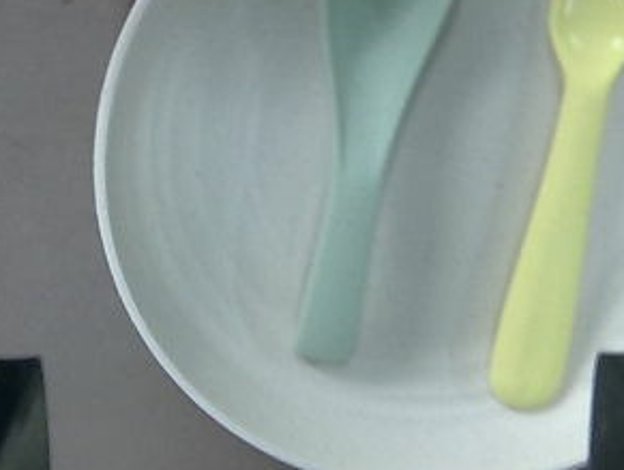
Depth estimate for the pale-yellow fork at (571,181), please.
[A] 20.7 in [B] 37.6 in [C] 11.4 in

C

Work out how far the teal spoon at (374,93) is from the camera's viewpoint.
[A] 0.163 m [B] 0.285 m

B

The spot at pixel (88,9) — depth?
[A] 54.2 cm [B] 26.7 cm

B

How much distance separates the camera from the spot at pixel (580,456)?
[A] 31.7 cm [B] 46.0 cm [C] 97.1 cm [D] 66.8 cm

A

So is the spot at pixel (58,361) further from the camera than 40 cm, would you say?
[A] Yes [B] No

B

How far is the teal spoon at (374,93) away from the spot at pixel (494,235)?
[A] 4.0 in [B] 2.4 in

B

